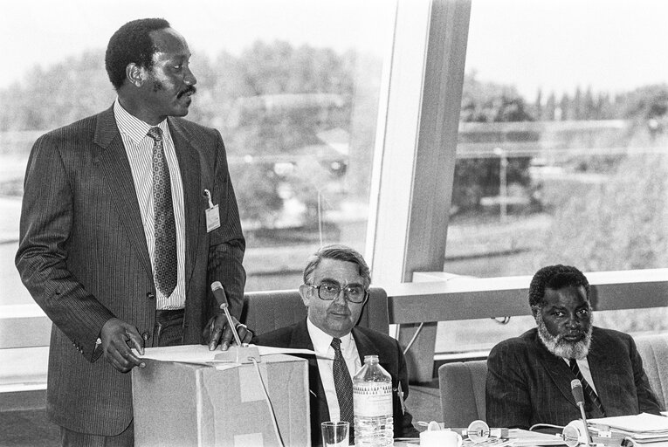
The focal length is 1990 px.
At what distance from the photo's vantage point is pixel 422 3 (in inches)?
427

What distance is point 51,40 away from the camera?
10297 millimetres

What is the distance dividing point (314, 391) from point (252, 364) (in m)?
2.21

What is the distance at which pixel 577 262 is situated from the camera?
13219 mm

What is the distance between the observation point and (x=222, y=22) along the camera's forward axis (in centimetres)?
1074

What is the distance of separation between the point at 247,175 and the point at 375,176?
0.79 m

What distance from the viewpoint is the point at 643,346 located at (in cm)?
752

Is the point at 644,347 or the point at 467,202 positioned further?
the point at 467,202

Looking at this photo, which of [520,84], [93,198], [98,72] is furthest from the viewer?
[520,84]

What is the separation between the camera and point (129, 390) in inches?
191

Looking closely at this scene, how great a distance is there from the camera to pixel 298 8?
11.1m

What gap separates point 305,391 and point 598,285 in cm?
741

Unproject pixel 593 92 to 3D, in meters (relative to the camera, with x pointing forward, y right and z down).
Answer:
(12.92, 1.68, -0.85)

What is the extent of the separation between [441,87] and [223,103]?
4.03ft

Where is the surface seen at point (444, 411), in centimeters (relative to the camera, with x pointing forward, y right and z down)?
(656, 37, 62)

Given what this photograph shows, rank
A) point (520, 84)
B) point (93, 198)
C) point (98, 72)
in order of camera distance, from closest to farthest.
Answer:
point (93, 198) < point (98, 72) < point (520, 84)

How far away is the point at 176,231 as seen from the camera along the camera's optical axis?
498cm

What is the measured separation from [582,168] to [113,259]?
28.5ft

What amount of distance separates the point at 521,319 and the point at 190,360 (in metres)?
9.51

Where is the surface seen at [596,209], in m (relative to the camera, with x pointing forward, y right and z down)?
(13.35, 1.76, -0.09)

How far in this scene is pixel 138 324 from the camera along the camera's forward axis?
4.83 meters

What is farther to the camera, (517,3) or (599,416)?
(517,3)

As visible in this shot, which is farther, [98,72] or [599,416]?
[98,72]
